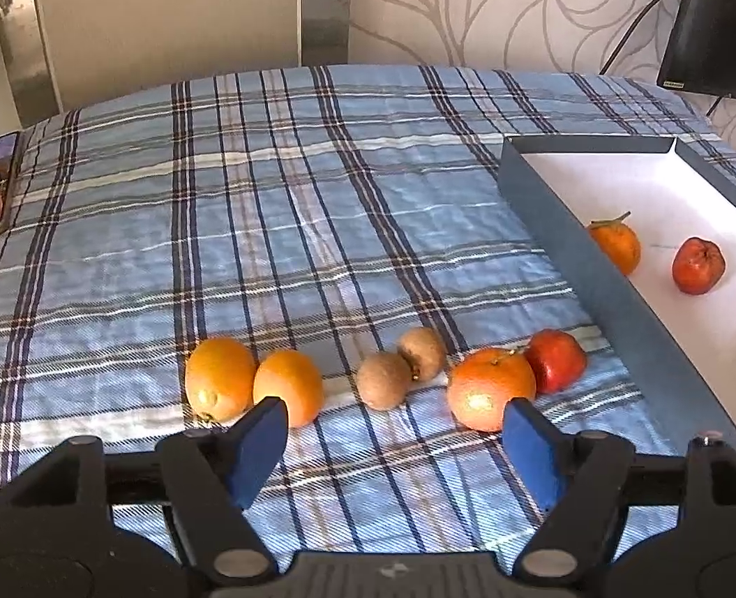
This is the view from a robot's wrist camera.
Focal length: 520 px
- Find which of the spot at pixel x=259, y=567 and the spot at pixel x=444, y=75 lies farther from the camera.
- The spot at pixel x=444, y=75.
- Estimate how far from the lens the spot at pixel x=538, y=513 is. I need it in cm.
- 18.9 centimeters.
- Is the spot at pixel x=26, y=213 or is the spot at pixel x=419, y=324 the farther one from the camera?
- The spot at pixel x=26, y=213.
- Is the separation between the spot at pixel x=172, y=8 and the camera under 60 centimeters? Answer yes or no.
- Yes.
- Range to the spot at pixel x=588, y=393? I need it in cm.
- 23.5 centimeters.
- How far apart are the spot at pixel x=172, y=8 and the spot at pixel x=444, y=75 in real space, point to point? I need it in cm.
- 29.0 centimeters.
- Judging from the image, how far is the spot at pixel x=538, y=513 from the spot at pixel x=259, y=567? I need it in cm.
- 16.0 centimeters.
